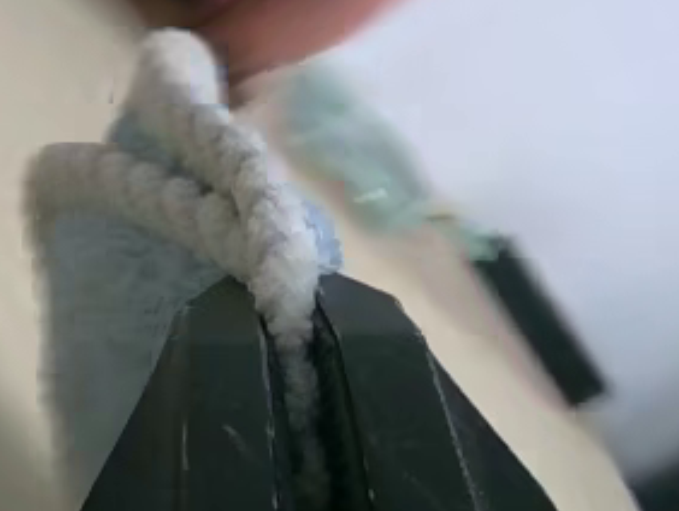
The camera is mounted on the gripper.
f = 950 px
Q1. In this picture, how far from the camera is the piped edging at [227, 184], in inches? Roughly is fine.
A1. About 4 inches

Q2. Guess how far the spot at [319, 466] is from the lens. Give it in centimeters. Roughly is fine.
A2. About 7 centimeters

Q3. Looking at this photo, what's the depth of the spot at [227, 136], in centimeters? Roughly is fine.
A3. About 10 centimeters

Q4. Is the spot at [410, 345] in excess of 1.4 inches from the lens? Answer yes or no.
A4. Yes

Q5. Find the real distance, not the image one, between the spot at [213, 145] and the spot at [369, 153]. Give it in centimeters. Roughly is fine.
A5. About 58 centimeters

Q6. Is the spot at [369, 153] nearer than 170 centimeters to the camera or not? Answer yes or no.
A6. Yes

